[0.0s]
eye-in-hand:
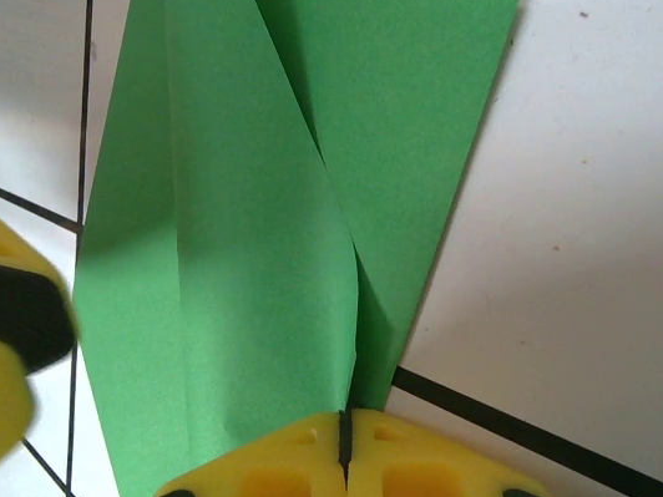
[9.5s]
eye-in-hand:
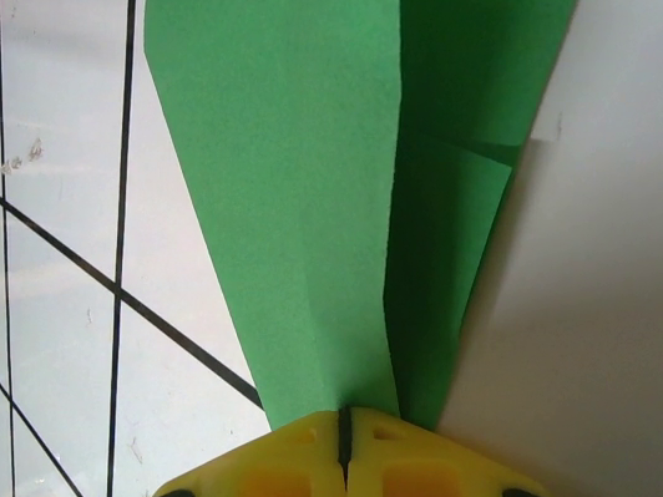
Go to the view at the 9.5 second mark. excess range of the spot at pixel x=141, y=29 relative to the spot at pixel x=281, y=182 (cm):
2.8
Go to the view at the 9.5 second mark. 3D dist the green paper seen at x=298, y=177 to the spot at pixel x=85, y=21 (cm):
9.9
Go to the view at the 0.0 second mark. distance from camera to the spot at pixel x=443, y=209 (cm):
8.0
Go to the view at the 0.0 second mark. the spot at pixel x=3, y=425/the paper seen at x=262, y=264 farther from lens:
paper seen at x=262, y=264
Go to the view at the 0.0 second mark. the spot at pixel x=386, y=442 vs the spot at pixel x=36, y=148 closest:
spot at pixel x=386, y=442
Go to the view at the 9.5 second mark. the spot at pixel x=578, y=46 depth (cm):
6.3
